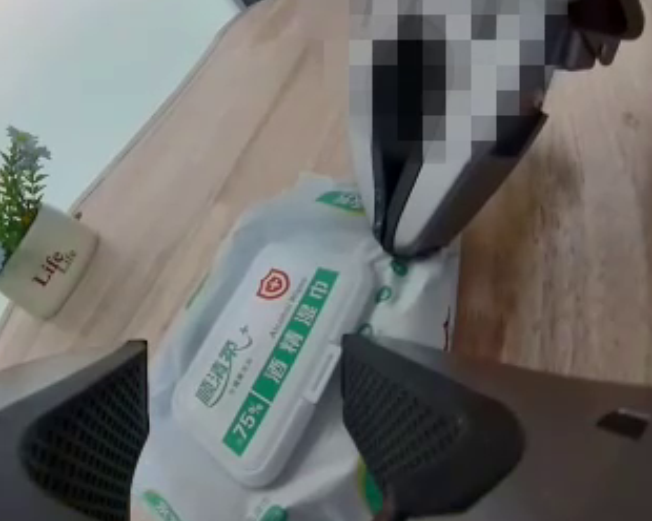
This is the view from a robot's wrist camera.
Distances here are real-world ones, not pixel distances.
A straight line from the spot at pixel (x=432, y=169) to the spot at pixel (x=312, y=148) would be 6.3 inches long.
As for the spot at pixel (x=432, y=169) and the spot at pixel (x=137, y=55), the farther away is the spot at pixel (x=137, y=55).
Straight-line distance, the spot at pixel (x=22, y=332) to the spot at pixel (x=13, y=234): 6.1 inches.
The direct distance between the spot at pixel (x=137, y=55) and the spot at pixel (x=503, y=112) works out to 39.3 inches.
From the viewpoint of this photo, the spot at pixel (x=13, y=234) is 8.8 inches away.
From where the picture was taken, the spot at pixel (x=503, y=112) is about 3.4 inches away.
